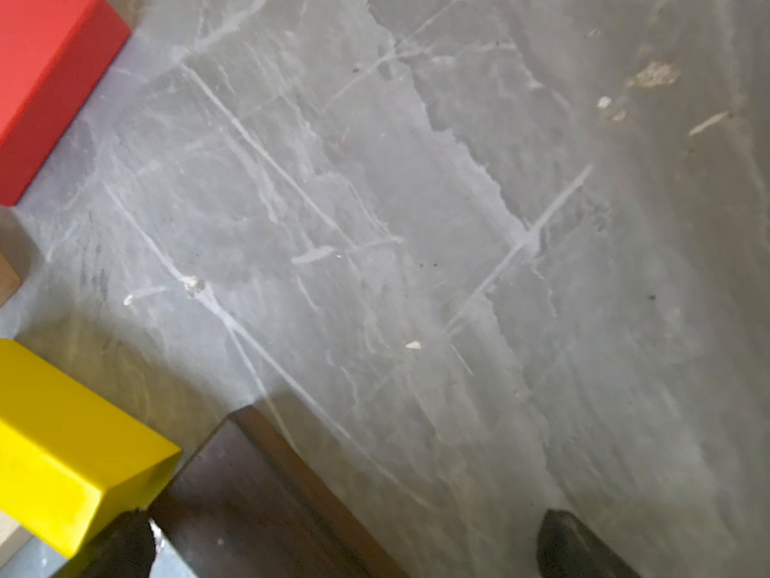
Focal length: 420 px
Estimate the distance from the fingertips to the yellow block at (14, 437). 0.070 meters in a straight line.
Sideways move to line up with the dark brown block at (287, 541), please. I'd say 0.010 meters left.
How far back from the lens is the dark brown block at (287, 541)? It's roughly 0.087 meters from the lens.
